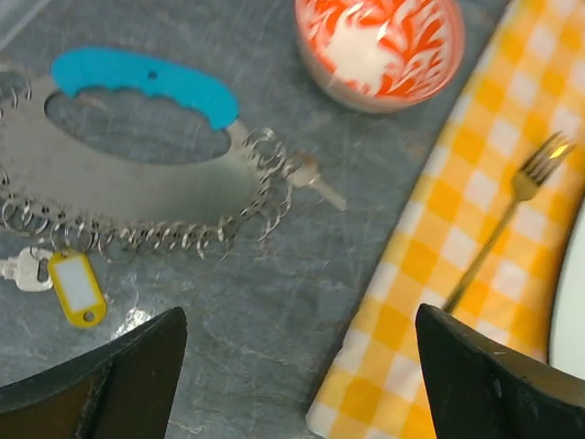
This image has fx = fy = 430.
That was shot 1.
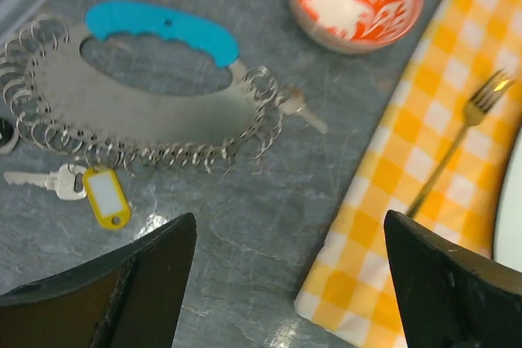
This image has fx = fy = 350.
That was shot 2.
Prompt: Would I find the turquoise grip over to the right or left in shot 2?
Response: Left

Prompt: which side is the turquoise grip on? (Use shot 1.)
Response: Left

